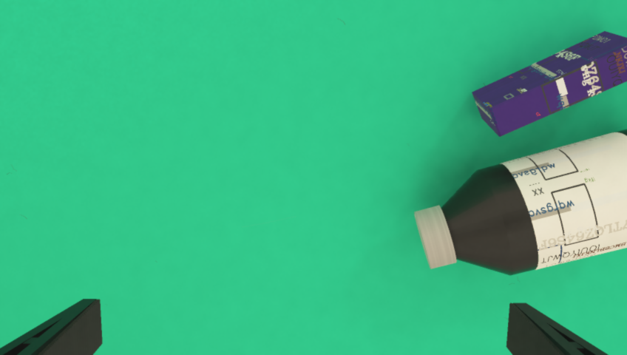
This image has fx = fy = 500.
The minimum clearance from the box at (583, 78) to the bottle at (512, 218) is 0.7 inches.
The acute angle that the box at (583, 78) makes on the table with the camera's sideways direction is 27°.
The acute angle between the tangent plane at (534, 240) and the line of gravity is 85°.
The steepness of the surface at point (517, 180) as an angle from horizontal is 69°.
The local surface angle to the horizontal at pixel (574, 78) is 0°.
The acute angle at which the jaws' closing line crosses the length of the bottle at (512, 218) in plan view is 19°.
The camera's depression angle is 65°.
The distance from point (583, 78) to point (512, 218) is 2.7 inches.
